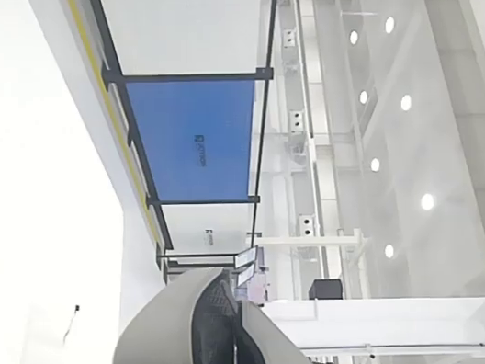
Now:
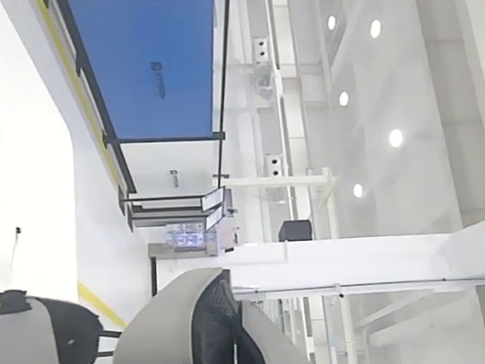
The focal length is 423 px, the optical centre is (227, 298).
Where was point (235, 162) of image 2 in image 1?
[268, 222]
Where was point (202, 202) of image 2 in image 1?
[235, 260]
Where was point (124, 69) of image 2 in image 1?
[169, 141]
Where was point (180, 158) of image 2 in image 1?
[216, 219]
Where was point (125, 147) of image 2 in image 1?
[165, 208]
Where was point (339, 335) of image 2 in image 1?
out of view
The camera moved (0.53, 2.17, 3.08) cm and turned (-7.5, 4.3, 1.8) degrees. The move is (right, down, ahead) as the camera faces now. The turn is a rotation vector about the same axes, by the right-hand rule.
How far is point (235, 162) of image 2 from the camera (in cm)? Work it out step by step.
In image 1: (268, 222)
Lens distortion: small
Corrected for the turn = (268, 222) rotated by (7.5, -4.3, -1.8) degrees = (234, 163)
Parallax in x = 234 − 235 = -1 px, too small to triangulate
Depth ≈ 463.1 cm
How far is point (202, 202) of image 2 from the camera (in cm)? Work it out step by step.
In image 1: (235, 260)
Lens distortion: small
Corrected for the turn = (235, 260) rotated by (7.5, -4.3, -1.8) degrees = (201, 203)
Parallax in x = 201 − 202 = -1 px, too small to triangulate
Depth ≈ 417.5 cm
